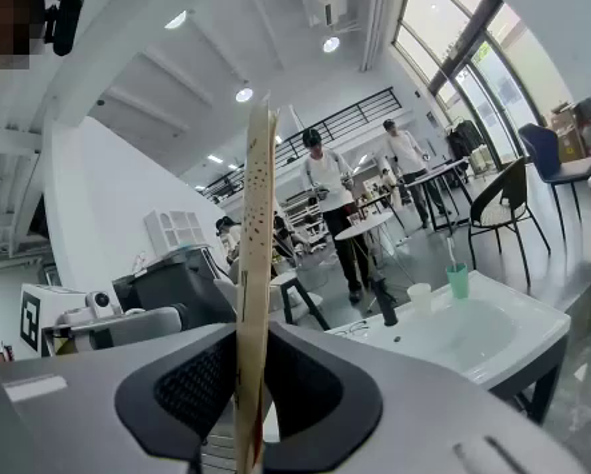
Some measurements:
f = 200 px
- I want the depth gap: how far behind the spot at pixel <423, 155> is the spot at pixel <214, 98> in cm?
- About 251 centimetres
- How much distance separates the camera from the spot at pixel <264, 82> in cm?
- About 561 centimetres
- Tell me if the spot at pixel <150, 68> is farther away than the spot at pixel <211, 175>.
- No
